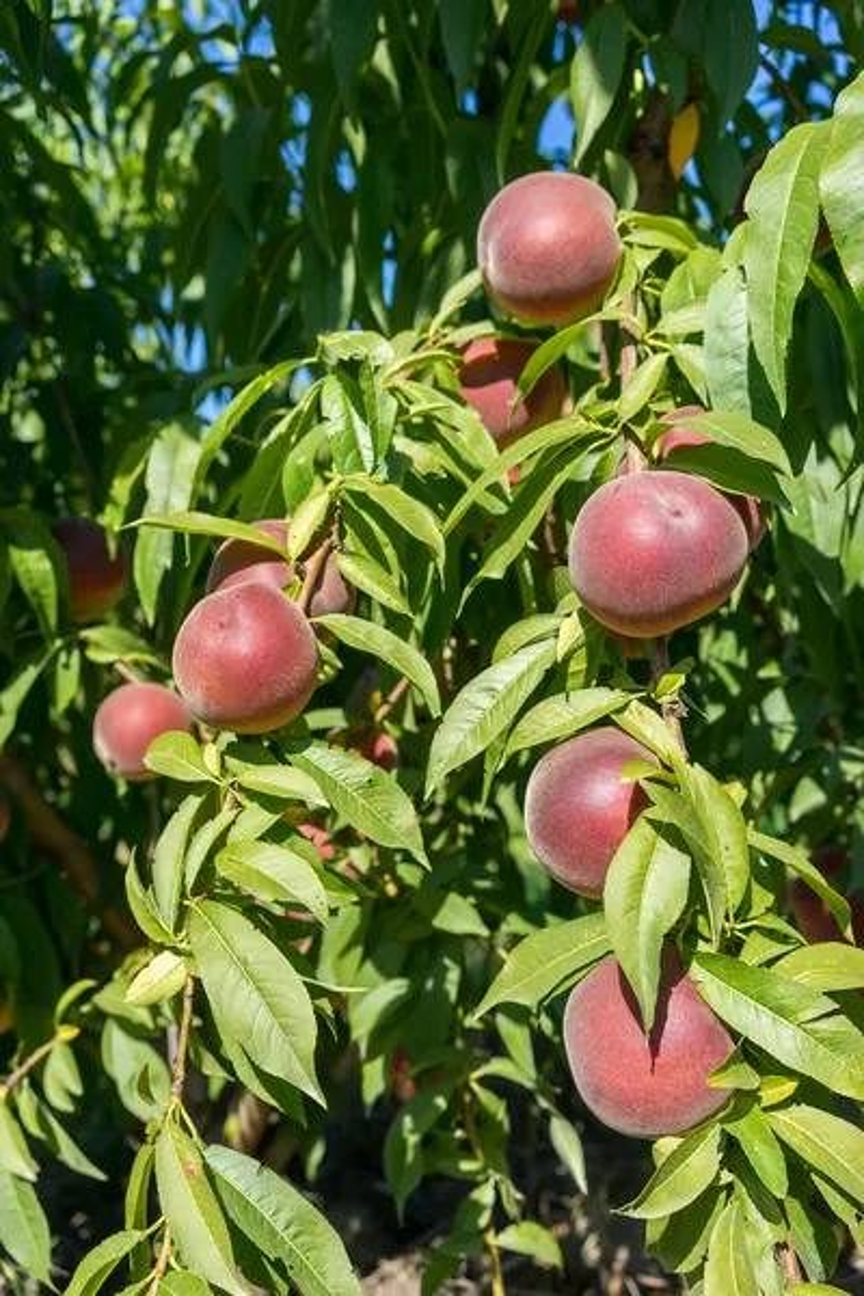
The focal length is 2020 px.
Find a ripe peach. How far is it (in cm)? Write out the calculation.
Pixel: (640, 1061)
Endpoints: (595, 968), (690, 1128)
Apparent span = √((690 - 595)² + (1128 - 968)²) = 186 px
Actual span ≈ 7.8 cm
Depth = focal length × actual span / apparent span = 2020 × 7.8 / 186 = 84.7 cm
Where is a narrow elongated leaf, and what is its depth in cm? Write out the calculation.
Pixel: (783, 243)
Endpoints: (780, 409), (798, 126)
Apparent span = √((798 - 780)² + (409 - 126)²) = 284 px
Actual span ≈ 12.3 cm
Depth = focal length × actual span / apparent span = 2020 × 12.3 / 284 = 87.5 cm
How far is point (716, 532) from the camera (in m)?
0.907
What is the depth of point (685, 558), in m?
0.897
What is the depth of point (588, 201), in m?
1.088
